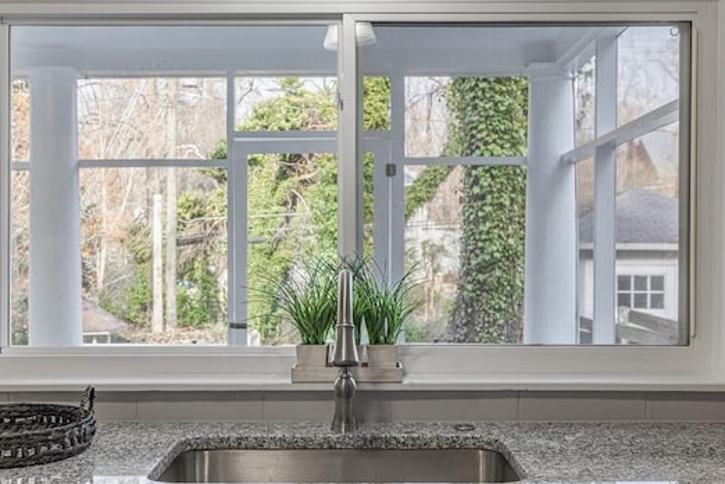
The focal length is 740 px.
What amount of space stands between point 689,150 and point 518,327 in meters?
0.62

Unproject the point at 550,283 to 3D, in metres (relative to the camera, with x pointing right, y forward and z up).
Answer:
(0.48, 1.91, -0.10)

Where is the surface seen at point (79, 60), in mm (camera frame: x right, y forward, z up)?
(-729, 1890, 468)

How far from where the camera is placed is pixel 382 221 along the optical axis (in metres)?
1.90

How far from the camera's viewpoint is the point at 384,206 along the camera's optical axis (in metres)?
1.90

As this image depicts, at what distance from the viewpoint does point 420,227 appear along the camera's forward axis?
1.91 meters

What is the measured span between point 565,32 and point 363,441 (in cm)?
114

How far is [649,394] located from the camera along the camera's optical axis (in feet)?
5.97

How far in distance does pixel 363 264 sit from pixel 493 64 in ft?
2.00

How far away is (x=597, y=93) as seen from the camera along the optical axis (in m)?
1.93

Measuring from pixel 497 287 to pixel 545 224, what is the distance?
0.20 metres

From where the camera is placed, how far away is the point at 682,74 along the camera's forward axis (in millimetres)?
1916

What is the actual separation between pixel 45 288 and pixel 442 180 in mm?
1058

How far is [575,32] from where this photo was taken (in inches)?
75.6

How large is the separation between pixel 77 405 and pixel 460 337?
958 millimetres

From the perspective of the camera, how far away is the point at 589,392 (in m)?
1.82

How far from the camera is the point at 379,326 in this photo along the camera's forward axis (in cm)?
179

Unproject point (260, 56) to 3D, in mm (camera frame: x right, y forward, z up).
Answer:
(-262, 1895, 476)
